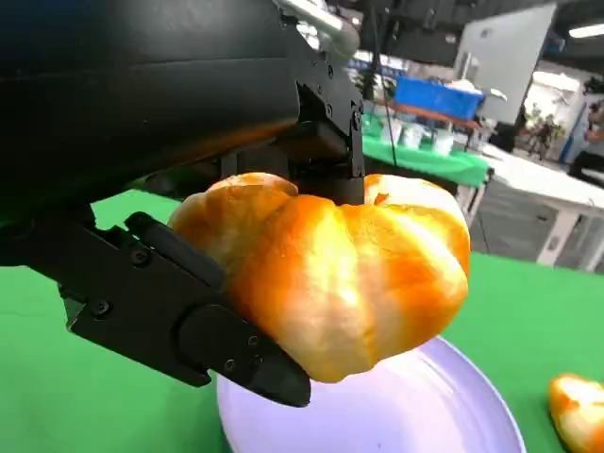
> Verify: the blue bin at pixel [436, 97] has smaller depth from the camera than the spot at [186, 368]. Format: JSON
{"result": false}
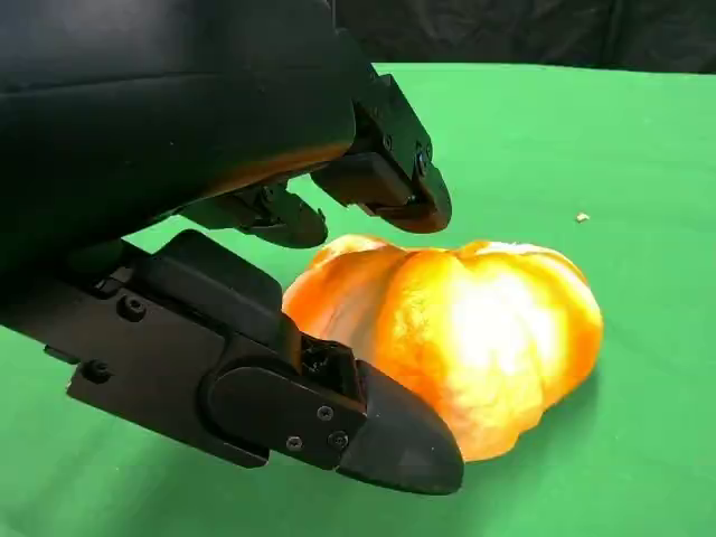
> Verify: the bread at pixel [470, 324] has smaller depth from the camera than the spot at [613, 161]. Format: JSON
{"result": true}
